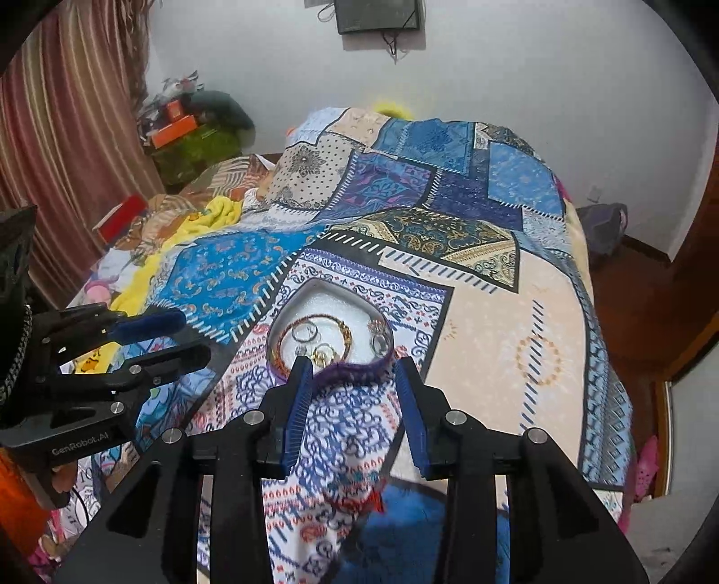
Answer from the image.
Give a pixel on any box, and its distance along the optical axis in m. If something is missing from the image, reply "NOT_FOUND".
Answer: x=324, y=301, 0.251 metres
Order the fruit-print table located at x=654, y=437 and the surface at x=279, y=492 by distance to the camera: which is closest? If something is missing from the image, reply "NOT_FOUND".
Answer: NOT_FOUND
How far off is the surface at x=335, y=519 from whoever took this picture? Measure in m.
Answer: 0.140 metres
